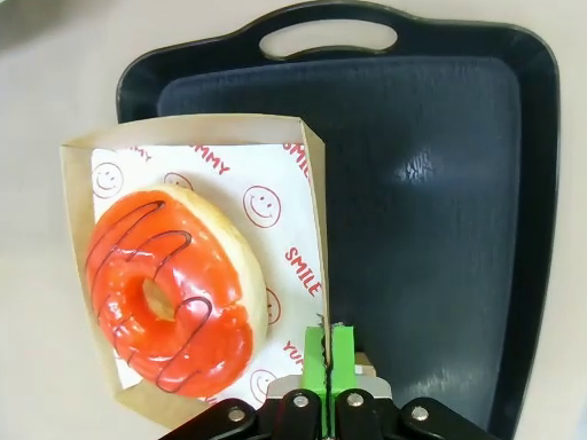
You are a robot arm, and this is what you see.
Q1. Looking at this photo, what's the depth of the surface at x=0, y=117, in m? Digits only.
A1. 0.312

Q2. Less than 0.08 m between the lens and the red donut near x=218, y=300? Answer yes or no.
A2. no

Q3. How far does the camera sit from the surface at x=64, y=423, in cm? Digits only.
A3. 41.6

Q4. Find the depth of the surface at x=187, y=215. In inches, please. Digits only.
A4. 6.1

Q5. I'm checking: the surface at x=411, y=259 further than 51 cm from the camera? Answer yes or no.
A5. no

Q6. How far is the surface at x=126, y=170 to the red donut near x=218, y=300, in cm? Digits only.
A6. 7.8

